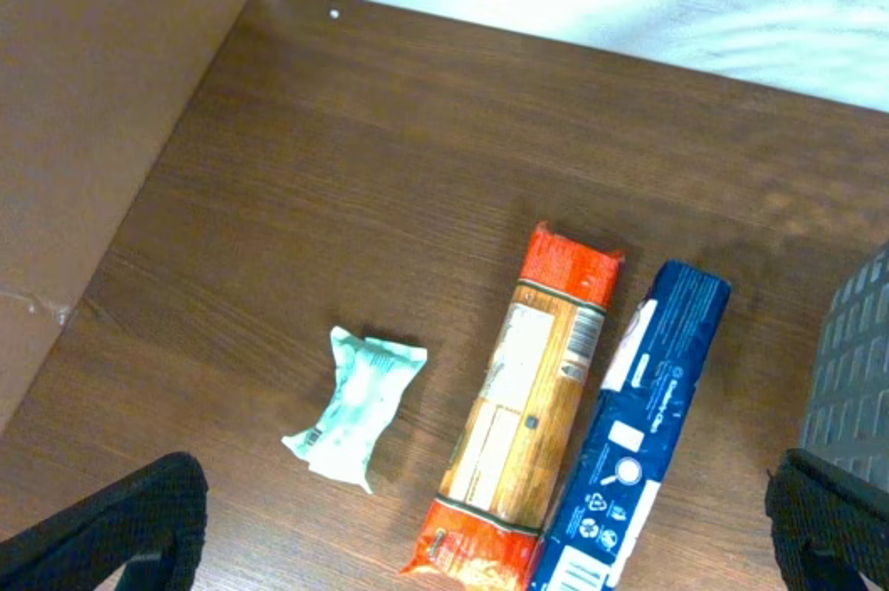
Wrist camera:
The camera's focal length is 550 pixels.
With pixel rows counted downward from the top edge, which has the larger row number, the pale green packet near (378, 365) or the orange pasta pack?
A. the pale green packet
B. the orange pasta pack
B
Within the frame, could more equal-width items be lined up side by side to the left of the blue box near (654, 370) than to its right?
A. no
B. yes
B
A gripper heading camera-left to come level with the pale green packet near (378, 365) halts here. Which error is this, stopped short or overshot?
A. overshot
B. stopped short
B
